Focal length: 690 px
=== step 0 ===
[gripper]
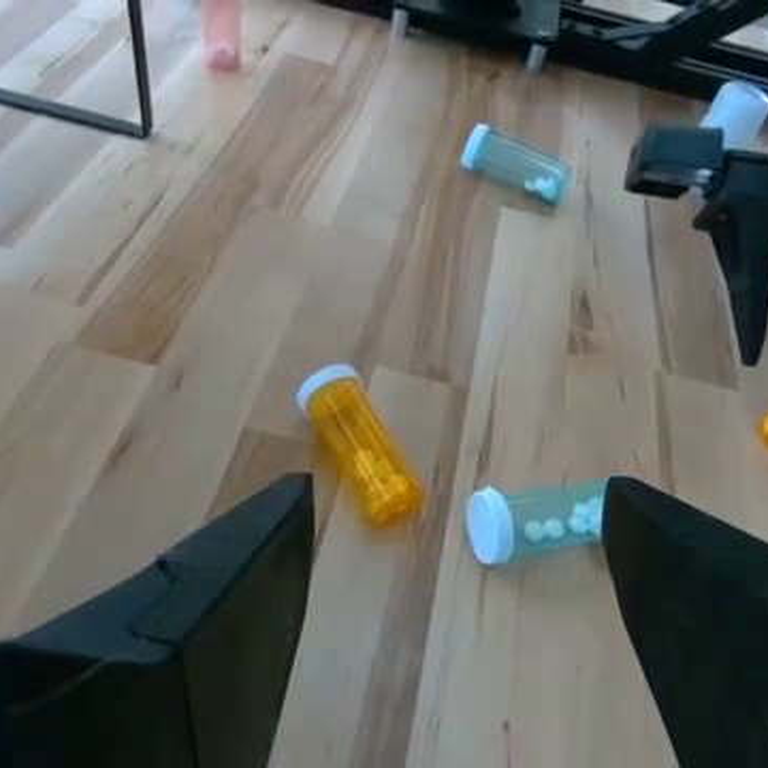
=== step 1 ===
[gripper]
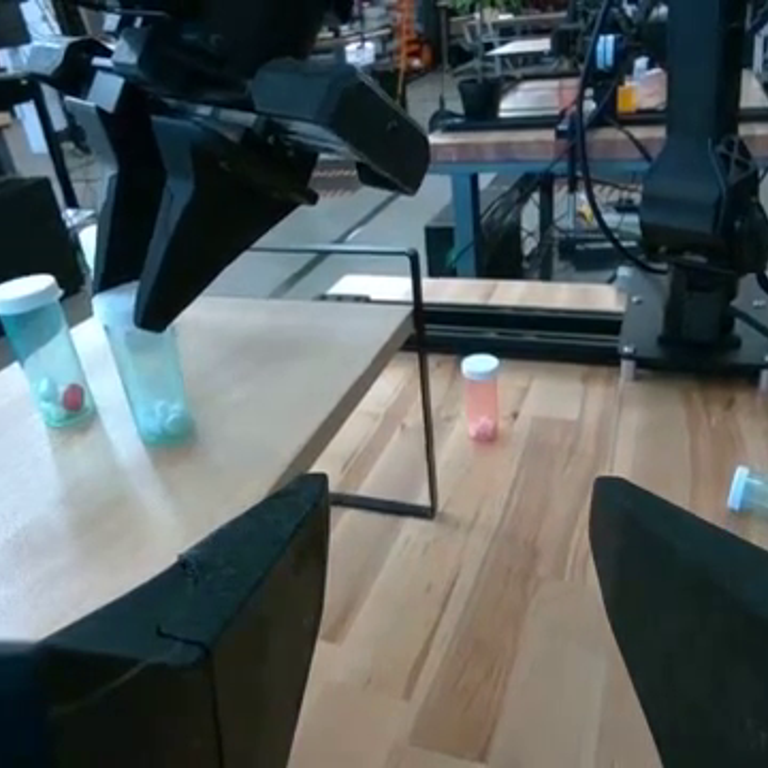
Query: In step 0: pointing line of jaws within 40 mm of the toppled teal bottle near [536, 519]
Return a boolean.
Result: False
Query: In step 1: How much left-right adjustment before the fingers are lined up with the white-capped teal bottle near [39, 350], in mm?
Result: Left: 165 mm.
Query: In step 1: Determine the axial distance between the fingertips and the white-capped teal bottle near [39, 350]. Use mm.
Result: Roughly 177 mm.
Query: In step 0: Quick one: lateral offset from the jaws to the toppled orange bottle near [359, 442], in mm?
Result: Left: 30 mm.
